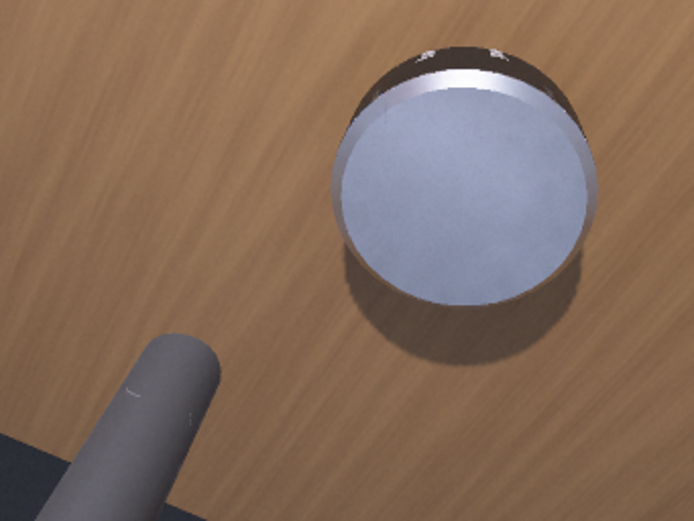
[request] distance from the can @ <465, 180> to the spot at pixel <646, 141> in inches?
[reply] 3in
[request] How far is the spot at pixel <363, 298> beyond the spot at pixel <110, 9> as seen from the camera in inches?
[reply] 2in
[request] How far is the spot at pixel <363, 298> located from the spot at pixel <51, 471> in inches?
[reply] 66in
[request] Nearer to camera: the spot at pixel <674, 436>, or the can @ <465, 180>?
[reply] the can @ <465, 180>
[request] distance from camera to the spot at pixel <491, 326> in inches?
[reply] 11in
